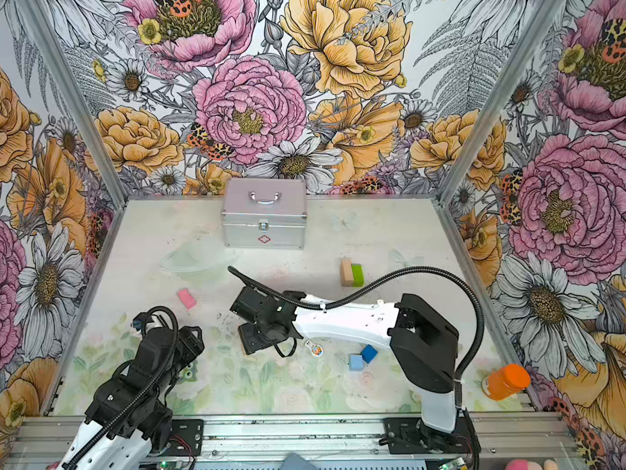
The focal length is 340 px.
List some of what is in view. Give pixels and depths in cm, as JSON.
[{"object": "clear glass bowl", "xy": [201, 264], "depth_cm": 106.7}, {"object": "small orange white toy", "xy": [316, 350], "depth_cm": 86.7}]
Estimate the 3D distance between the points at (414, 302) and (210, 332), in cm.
58.1
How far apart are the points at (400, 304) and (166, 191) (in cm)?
98.4
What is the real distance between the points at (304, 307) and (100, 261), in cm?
82.1
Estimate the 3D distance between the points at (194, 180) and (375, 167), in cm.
64.2
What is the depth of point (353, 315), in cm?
54.0
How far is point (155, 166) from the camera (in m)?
1.174
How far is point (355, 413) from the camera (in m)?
0.803
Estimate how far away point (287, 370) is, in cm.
86.0
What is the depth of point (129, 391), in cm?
56.2
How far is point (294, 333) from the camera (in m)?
0.610
